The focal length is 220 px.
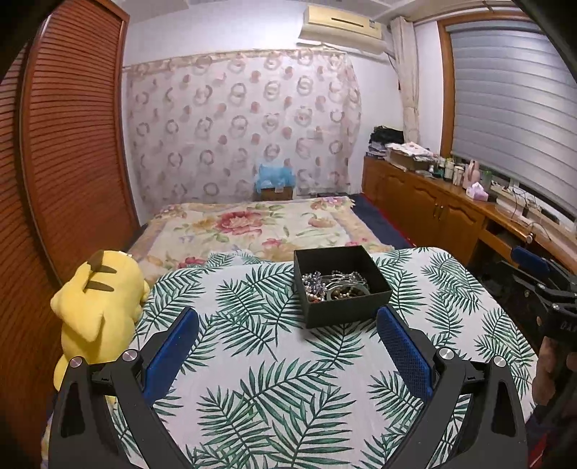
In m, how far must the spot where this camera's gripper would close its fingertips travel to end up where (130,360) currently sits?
0.09

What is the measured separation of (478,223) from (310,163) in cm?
163.6

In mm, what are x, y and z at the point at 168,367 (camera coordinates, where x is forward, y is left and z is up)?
(72, 50, -51)

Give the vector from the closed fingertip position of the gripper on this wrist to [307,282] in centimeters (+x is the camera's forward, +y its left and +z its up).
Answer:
(24.4, -3.2, -2.8)

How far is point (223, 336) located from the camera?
11.49 inches

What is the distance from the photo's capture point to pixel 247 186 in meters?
2.13

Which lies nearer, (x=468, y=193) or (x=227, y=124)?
(x=468, y=193)

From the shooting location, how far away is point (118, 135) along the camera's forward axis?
838mm

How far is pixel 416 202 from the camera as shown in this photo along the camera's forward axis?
1.54 m

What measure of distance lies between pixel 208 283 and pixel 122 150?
1.12m

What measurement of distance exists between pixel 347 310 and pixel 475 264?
141.8 centimetres

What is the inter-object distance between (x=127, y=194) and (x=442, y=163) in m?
2.37

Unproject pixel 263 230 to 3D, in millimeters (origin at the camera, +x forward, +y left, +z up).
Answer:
(1178, 132, 81)

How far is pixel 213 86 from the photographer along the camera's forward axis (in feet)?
5.13

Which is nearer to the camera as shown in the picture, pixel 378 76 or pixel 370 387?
pixel 370 387

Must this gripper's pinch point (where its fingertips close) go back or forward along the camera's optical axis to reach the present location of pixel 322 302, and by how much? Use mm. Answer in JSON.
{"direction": "forward", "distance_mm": 147}

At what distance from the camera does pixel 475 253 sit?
1.04m

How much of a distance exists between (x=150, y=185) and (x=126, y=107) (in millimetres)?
900

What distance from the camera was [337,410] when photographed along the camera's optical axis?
0.20 metres

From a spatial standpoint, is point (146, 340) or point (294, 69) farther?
point (294, 69)

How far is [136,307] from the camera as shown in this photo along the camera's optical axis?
552 millimetres

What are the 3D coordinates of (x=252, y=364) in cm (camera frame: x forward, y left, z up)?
(25.6, 4.7, -15.4)

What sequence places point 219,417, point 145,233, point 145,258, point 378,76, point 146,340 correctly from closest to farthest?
point 219,417 → point 146,340 → point 145,258 → point 145,233 → point 378,76

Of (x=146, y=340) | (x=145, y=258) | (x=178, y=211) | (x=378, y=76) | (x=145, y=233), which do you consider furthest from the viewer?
(x=378, y=76)

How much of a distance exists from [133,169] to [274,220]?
166.8 centimetres

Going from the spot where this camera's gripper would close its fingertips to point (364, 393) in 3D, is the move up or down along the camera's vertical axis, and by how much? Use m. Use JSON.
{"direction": "down", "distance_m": 0.145}

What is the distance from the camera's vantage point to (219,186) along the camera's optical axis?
2.06 m
